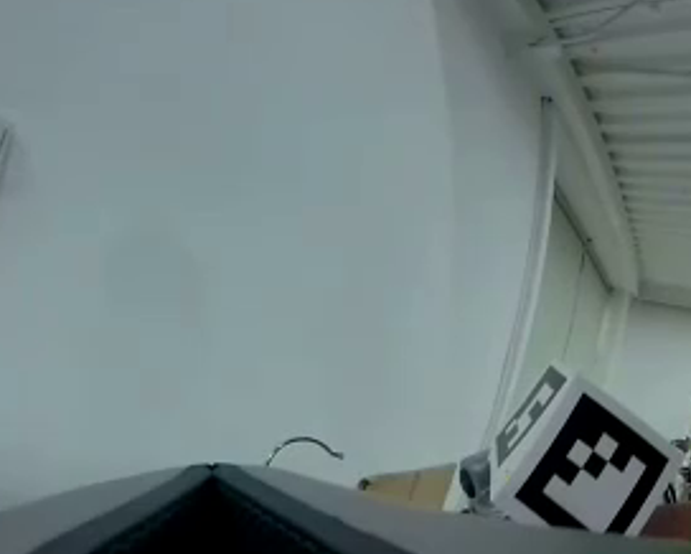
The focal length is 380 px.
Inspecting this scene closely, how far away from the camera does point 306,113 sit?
79.0 centimetres

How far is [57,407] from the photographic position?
19.01 inches

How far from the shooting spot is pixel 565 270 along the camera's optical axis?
10.095 feet

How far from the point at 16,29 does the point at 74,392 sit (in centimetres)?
60.6

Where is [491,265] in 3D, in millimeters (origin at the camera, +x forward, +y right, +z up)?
(1520, 561, 44)

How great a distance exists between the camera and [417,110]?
1.077m

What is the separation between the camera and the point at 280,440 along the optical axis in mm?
840

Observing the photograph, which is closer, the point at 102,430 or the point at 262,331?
the point at 102,430

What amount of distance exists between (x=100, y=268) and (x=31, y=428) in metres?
0.299

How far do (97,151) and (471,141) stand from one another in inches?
46.49

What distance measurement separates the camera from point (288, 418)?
0.845m

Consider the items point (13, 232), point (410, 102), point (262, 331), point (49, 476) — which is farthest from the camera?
point (410, 102)

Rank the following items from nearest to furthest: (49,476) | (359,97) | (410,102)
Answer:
(49,476) → (359,97) → (410,102)

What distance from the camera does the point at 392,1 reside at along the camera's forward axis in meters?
0.978

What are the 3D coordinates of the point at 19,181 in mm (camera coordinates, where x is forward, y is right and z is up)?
(417, -465, 149)

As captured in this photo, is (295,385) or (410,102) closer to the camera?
(295,385)

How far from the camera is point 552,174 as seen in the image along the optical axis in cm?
194.5

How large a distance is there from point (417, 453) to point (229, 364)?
0.871 meters

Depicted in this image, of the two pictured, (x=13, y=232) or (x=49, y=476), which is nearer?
(x=13, y=232)

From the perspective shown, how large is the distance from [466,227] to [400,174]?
0.405 meters

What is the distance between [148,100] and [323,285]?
53.0 centimetres

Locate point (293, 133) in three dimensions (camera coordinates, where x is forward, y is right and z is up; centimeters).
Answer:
(77.0, -9.7, 29.8)

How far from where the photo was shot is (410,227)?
1088 mm
